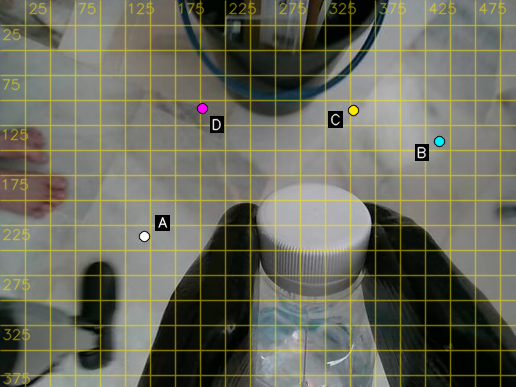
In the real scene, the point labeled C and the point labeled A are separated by 51.1 cm, point to point.
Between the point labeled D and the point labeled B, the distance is 51.0 cm.
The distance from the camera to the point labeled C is 69.9 cm.
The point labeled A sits 66.6 cm from the camera.
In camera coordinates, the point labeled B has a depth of 69.0 cm.
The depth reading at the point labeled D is 70.3 cm.
